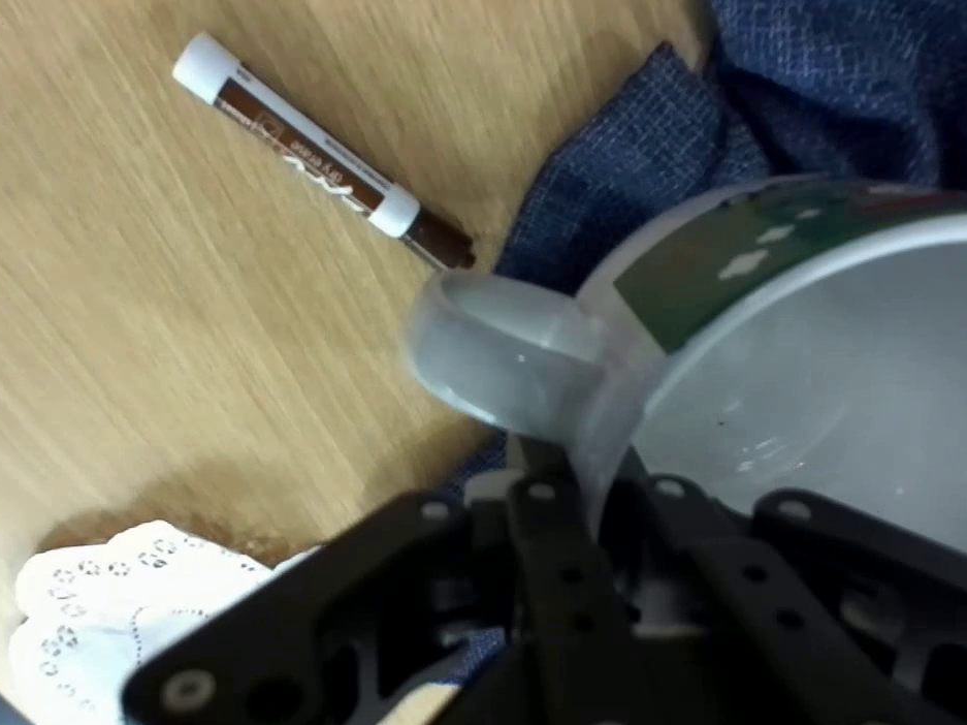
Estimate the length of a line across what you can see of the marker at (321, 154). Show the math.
Real size ≈ 11.7 cm
Opposite edges: (184, 51), (469, 265)
Apparent size = √((469 − 184)² + (265 − 51)²) = 356 px
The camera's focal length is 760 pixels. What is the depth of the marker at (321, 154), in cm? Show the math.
Depth = focal length × real size ÷ apparent size = 760 × 11.7 ÷ 356 = 25.0 cm
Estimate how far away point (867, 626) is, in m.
0.11
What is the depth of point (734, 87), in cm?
22.8
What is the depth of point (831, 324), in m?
0.19
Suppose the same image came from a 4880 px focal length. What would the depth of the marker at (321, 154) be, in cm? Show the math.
Depth = focal length × real size ÷ apparent size = 4880 × 11.7 ÷ 356 = 160.4 cm
